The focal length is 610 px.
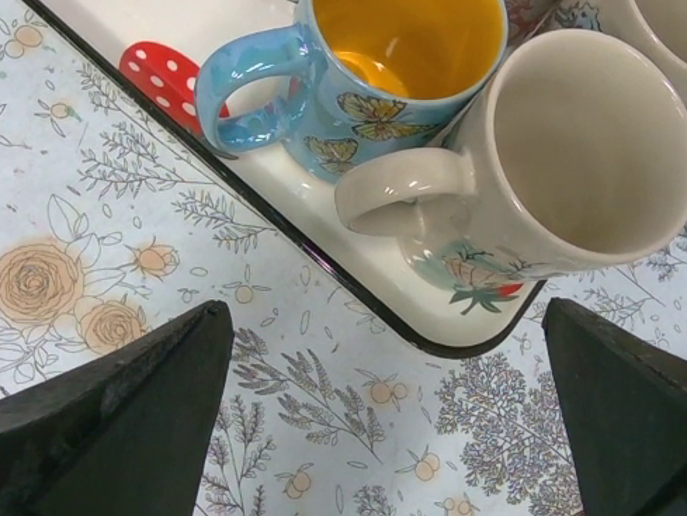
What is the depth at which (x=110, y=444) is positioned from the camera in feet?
0.295

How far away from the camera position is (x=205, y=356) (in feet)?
0.435

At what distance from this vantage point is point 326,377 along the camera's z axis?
324 mm

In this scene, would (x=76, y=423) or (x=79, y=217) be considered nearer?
(x=76, y=423)

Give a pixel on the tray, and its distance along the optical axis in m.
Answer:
[262, 182], 0.330 m

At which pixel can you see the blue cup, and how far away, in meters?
[409, 21], 0.300 meters

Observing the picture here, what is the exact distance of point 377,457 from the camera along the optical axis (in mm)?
322

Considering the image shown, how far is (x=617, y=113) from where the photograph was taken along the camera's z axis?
0.811ft

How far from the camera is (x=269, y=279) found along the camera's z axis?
0.326m

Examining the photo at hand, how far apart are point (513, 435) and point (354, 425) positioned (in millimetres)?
93

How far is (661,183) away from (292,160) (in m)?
0.186

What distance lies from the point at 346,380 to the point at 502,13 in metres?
0.196

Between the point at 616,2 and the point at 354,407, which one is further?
the point at 354,407

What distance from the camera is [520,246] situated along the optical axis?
22.1cm

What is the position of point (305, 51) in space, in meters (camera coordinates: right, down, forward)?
(-0.014, -0.080, 0.236)

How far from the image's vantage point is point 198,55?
0.334 m

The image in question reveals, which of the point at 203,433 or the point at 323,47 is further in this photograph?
the point at 323,47

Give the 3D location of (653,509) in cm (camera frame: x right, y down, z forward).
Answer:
(4.6, 3.7, 8.6)

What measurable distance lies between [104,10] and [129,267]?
0.455 ft
